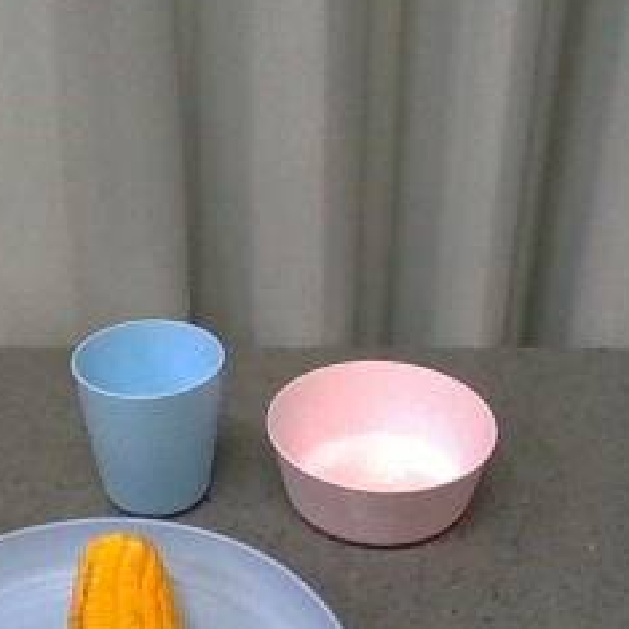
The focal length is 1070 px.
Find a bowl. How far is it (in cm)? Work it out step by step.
Pixel: (381, 445)
Edge pixels: (277, 453), (491, 453)
Size in pixels = 491 - 277 = 214 px
True size ≈ 11.3 cm
Distance = focal length × true size / size in pixels = 1070 × 11.3 / 214 = 56.5 cm
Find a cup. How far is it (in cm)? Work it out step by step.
Pixel: (161, 467)
Edge pixels: (84, 417), (215, 417)
Size in pixels = 215 - 84 = 131 px
True size ≈ 6.5 cm
Distance = focal length × true size / size in pixels = 1070 × 6.5 / 131 = 53.1 cm
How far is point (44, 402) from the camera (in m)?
0.660
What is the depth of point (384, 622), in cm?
49.4
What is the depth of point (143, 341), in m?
0.577
